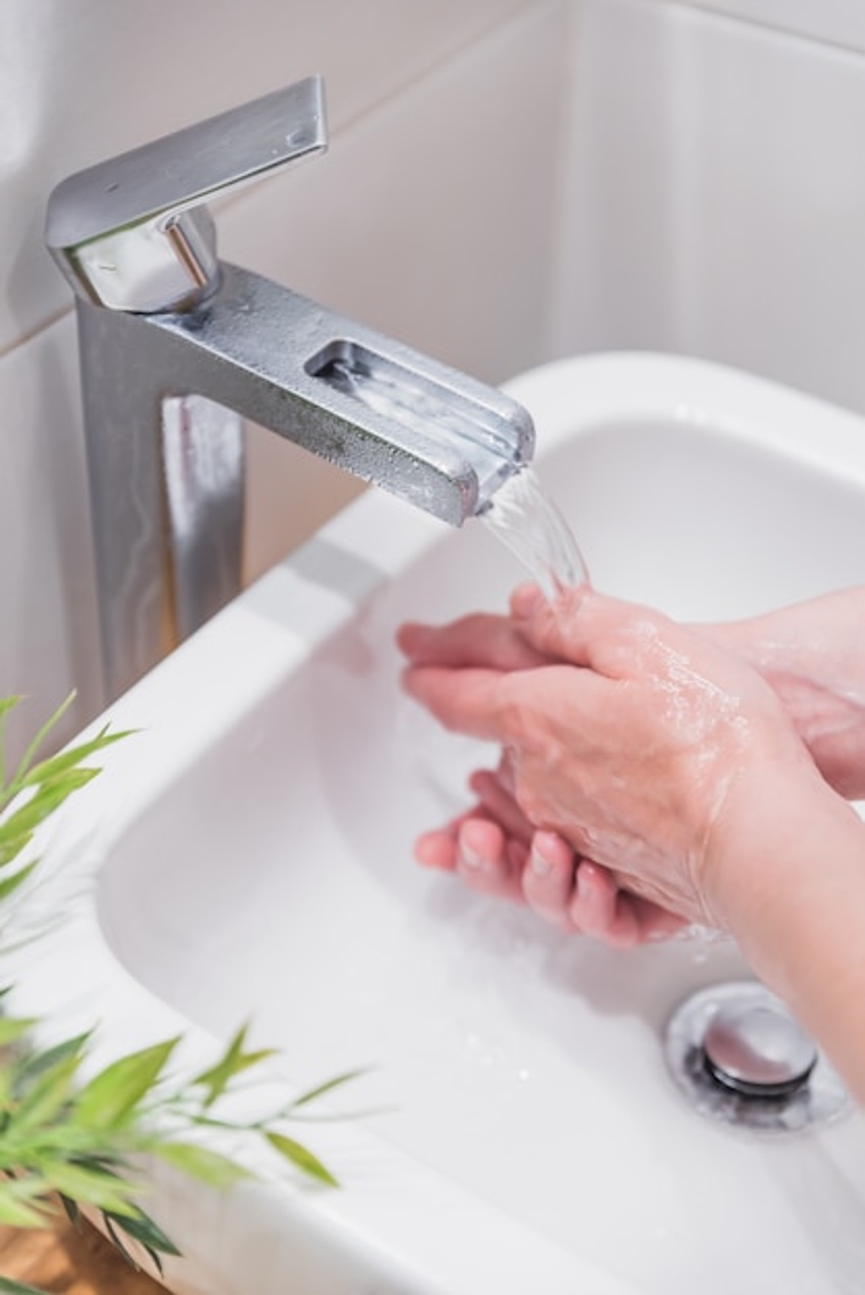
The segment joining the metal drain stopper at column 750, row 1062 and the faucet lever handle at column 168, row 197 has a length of thirty-seven centimetres.
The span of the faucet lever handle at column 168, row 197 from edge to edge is five centimetres.
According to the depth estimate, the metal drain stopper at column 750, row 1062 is ninety-seven centimetres from the camera.
